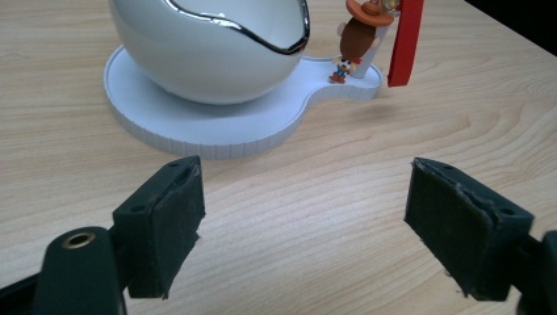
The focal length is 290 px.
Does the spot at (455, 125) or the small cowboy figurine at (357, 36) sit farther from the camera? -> The spot at (455, 125)
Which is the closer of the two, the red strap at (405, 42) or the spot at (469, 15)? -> The red strap at (405, 42)
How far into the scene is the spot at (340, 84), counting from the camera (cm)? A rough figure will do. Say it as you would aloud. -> Twenty-seven centimetres
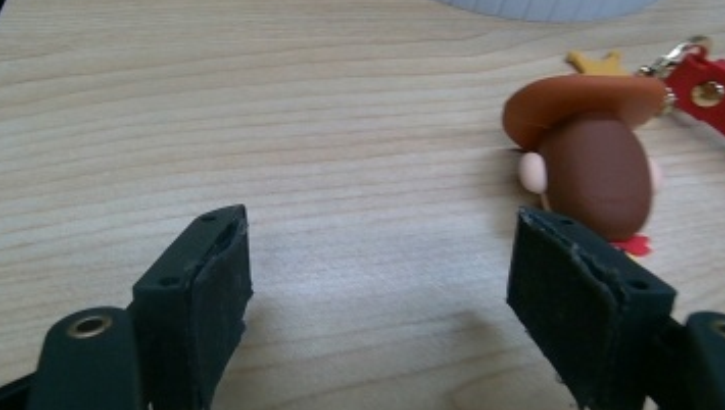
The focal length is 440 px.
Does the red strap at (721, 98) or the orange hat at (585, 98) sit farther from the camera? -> The red strap
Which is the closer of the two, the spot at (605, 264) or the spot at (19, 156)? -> The spot at (605, 264)
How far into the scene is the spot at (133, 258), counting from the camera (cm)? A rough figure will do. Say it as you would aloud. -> Eleven centimetres
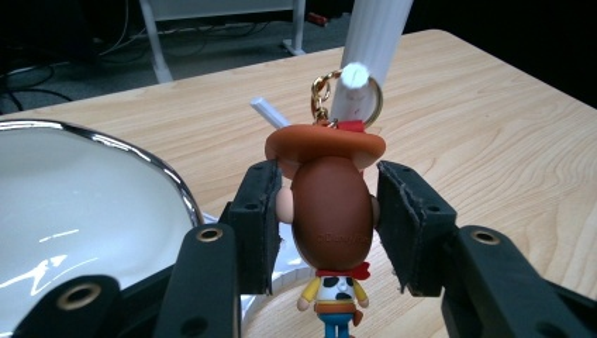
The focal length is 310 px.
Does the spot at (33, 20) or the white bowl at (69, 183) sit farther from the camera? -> The spot at (33, 20)
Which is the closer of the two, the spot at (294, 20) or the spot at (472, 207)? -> The spot at (472, 207)
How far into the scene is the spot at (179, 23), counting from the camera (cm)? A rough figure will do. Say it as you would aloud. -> One hundred eighty-two centimetres
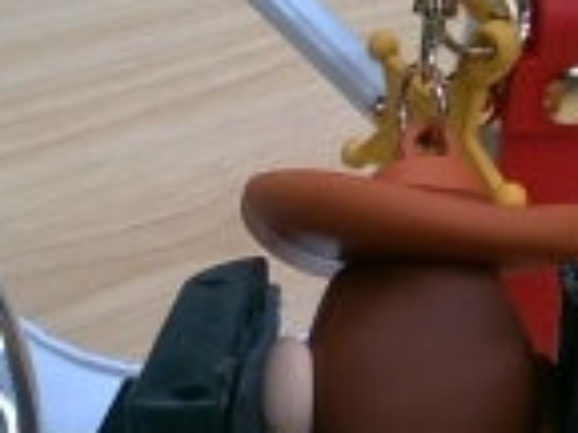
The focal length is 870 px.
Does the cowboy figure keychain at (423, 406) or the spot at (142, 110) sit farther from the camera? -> The spot at (142, 110)
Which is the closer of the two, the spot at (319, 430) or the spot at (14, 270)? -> The spot at (319, 430)
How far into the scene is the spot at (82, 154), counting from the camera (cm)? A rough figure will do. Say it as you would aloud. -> Twenty-six centimetres
